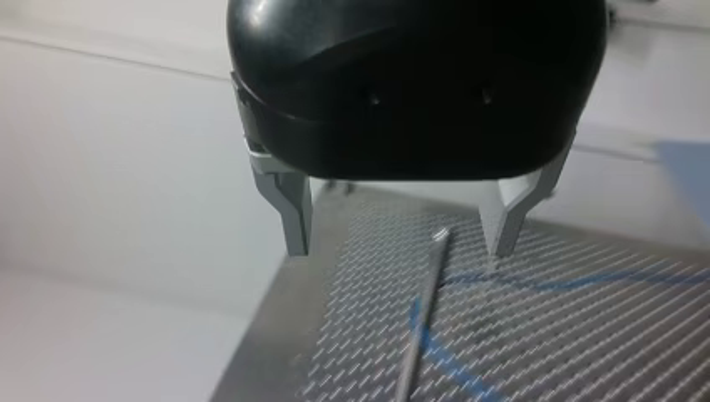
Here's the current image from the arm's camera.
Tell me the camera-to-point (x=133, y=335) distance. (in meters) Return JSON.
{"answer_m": 1.35}
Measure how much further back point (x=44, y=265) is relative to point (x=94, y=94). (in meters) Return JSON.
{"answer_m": 0.24}
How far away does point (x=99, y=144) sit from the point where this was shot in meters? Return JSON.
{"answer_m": 1.32}
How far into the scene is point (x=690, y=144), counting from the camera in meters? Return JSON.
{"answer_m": 1.24}
